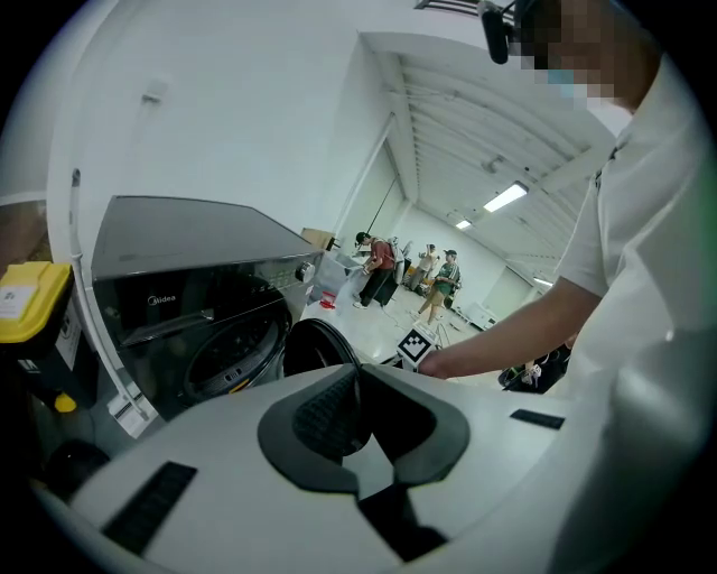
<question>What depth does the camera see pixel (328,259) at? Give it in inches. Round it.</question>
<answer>I'd say 67 inches.</answer>
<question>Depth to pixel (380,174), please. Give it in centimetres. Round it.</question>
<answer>Around 255 centimetres.</answer>
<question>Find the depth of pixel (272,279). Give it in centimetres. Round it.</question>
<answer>40 centimetres from the camera.</answer>
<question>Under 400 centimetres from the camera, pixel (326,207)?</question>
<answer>Yes.</answer>
